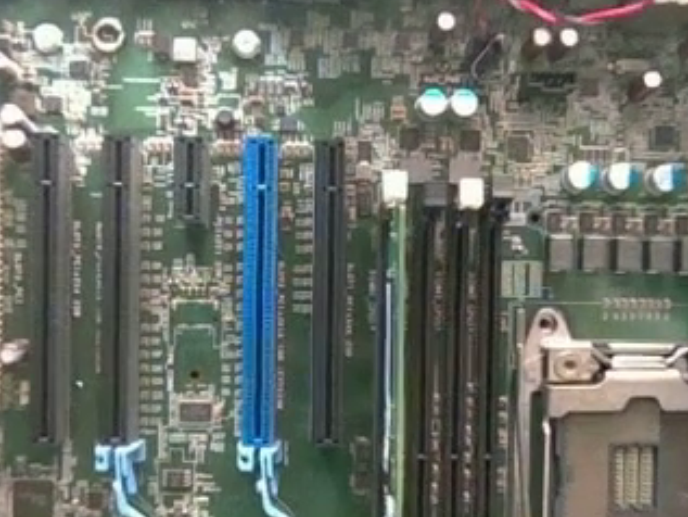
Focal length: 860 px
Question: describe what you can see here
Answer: it's a close view of a green computer motherboard. there's a row of long expansion slots on the left, mostly black with one bright blue, and memory slots with white latches near the middle. a metal processor socket frame sits at the lower right, with small chips and round capacitors along the top.

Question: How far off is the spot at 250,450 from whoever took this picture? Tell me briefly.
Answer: Maybe 24.7 cm.

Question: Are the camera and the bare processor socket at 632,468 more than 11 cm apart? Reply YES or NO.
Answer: YES

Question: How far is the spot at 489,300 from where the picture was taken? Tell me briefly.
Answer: Depth: 26.1 cm.

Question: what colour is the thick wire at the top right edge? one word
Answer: red

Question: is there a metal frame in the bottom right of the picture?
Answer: yes, there is

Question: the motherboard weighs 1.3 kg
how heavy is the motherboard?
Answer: 1.3 kg

